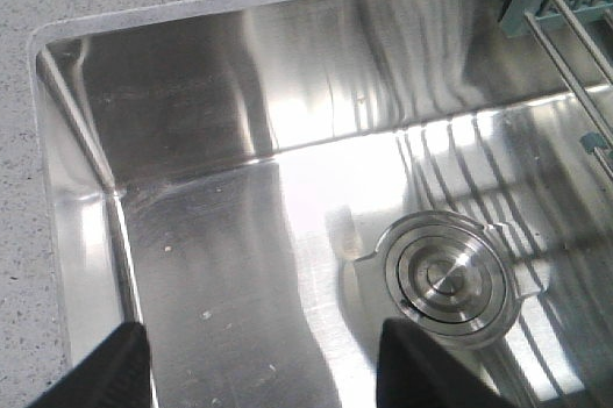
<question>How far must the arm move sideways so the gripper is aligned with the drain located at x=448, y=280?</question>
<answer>Just about 173 mm right.</answer>
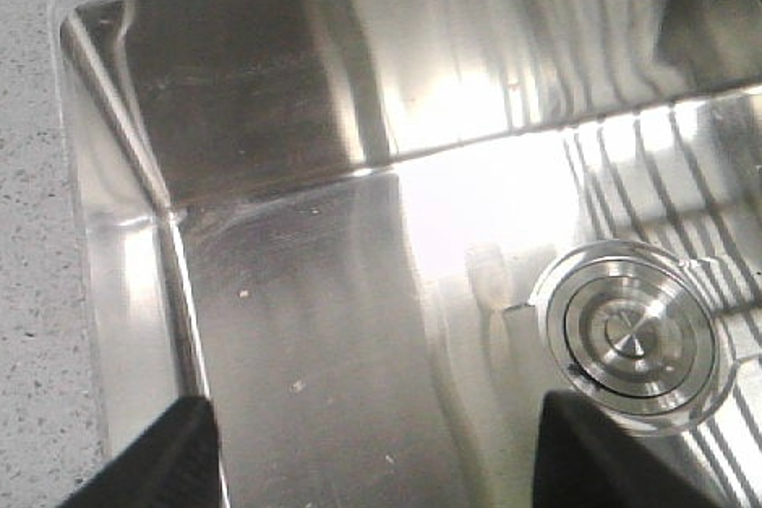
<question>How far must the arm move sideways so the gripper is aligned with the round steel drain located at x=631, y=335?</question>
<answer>Just about 171 mm right.</answer>
